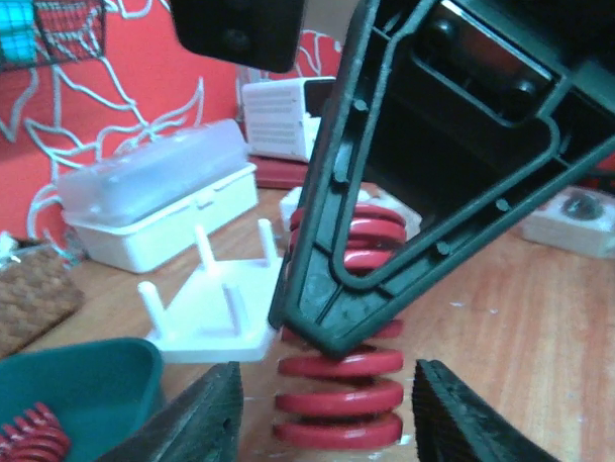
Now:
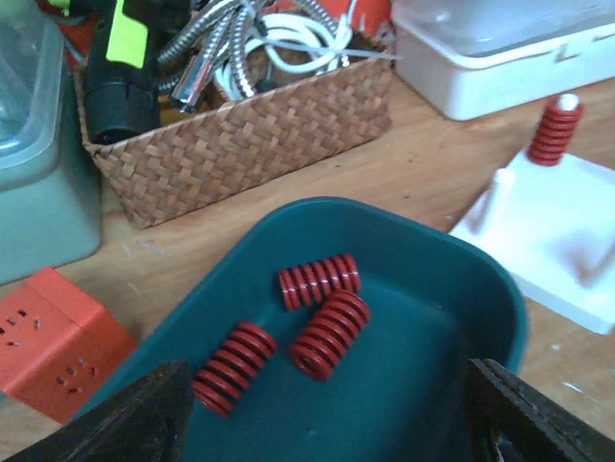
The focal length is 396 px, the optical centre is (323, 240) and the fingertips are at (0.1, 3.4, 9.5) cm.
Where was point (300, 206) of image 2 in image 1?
out of view
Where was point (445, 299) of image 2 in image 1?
[135, 391]
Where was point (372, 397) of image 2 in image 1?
out of view
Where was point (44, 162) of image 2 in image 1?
out of view
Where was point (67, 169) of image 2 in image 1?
out of view
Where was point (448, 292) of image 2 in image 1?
[137, 385]
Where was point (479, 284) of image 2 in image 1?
[142, 362]
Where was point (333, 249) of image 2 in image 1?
[24, 406]
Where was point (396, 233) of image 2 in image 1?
[74, 360]
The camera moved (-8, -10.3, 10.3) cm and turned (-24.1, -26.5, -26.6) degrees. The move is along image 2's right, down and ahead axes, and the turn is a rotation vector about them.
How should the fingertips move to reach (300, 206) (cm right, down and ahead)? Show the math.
Same point in image 1: out of view, so can't triangulate
Estimated depth ≈ 25.8 cm
Right of the camera = (x - centre x) × depth / focal length = (300 - 323) × 25.8 / 396 = -1.5 cm
Down from the camera = (y - centre y) × depth / focal length = (206 - 240) × 25.8 / 396 = -2.2 cm
From the fingertips = (right, down, depth) - fingertips = (-1.5, -2.2, 25.8) - (0.1, 3.4, 9.5) = (-1.6, -5.6, 16.3) cm
Between the fingers? no
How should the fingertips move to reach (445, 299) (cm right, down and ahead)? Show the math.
Same point in image 1: (135, 391)
Lens distortion: small
Corrected for the turn = (135, 391) rotated by (24.1, 26.5, 26.6) degrees = (326, 168)
Parallax in y = 168 - 299 = -131 px
Pixels from centre = 168 - 240 = -72 px
Depth = (focal length × move down - pixels from centre × move ahead) / parallax = (396 × (-10.3) - (-72) × 10.3) / (-131) = (-4078.8 - (-741.6)) / (-131) = -3337.2 / (-131) = 25.5 cm
Right of the camera = (x - centre x) × depth / focal length = (445 - 323) × 25.5 / 396 = 7.9 cm
Down from the camera = (y - centre y) × depth / focal length = (299 - 240) × 25.5 / 396 = 3.8 cm
From the fingertips = (right, down, depth) - fingertips = (7.9, 3.8, 25.5) - (0.1, 3.4, 9.5) = (7.8, 0.4, 16.0) cm
Between the fingers? no
